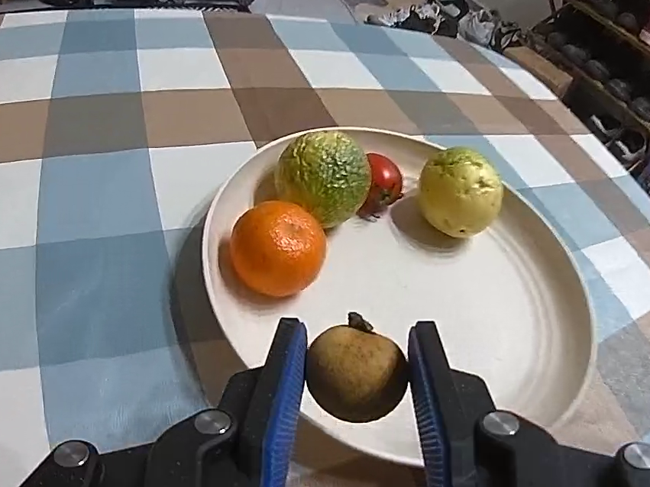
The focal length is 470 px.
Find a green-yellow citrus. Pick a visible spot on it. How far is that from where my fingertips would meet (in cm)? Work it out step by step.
Where the fingertips would meet: pixel (355, 334), depth ~ 13.1 cm
Green-yellow citrus: pixel (323, 175), depth ~ 21.7 cm
Forward = object depth - fingertip depth = 21.7 - 13.1 = 8.6 cm
Right of the fingertips ~ -1.5 cm
Down from the fingertips ~ -5.1 cm
Distance = sqrt(forward**2 + right**2 + down**2) = sqrt(8.6**2 + (-1.5)**2 + (-5.1)**2) = 10.1 cm
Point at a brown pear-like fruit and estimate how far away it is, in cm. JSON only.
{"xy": [358, 374], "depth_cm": 10.9}
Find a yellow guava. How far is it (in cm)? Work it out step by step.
Pixel: (461, 192)
Edge pixels: (426, 160), (490, 224)
Size in pixels = sqrt((490 - 426)**2 + (224 - 160)**2) = 91 px
Physical size ~ 5.0 cm
Distance from the camera = focal length * physical size / size in pixels = 470 * 5.0 / 91 = 25.8 cm
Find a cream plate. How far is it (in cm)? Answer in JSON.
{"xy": [490, 343], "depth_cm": 22.3}
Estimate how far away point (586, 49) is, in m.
1.538
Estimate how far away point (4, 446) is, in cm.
12.0
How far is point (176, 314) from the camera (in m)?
0.189
